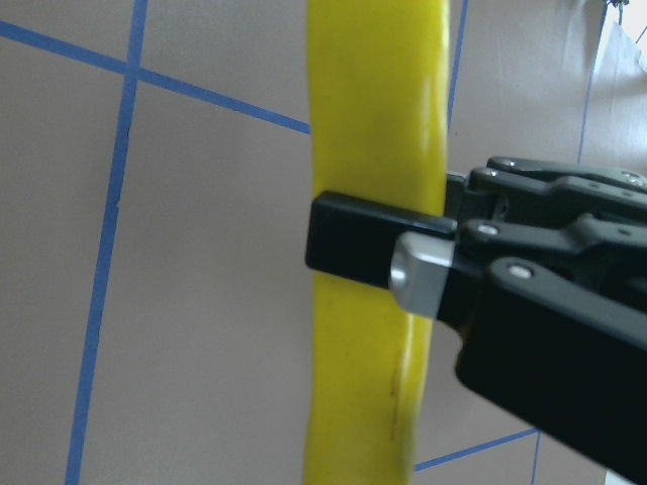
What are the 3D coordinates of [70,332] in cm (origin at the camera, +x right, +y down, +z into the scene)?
(-19.0, 6.7, 35.2)

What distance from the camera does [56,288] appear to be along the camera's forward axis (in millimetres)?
343

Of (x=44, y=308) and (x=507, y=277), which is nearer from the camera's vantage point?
(x=507, y=277)

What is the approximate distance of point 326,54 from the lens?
0.122 m

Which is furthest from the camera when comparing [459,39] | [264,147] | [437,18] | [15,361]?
[459,39]

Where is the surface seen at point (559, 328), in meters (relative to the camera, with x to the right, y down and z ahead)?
(0.042, 0.015, 0.084)

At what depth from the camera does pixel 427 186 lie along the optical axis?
12.8 centimetres

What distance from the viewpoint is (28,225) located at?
0.328 m

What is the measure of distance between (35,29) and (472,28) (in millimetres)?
524

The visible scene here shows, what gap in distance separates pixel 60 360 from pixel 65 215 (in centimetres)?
10.8

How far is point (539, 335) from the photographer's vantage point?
3.41 inches

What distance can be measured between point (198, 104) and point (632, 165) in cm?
103.3

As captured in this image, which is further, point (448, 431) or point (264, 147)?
point (448, 431)

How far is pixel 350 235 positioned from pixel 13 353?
1.038ft

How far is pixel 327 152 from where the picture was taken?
0.429 feet

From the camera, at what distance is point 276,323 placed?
47.2cm

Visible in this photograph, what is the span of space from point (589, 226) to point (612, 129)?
3.374 feet

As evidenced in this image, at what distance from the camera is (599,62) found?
0.890 metres

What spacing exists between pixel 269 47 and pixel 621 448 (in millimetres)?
430

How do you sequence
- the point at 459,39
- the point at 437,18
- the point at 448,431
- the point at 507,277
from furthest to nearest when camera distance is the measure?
the point at 448,431
the point at 459,39
the point at 437,18
the point at 507,277

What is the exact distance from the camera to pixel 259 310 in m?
0.457

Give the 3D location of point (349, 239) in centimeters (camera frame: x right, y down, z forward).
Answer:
(0.7, -0.1, 12.4)

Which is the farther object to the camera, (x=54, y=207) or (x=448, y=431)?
(x=448, y=431)
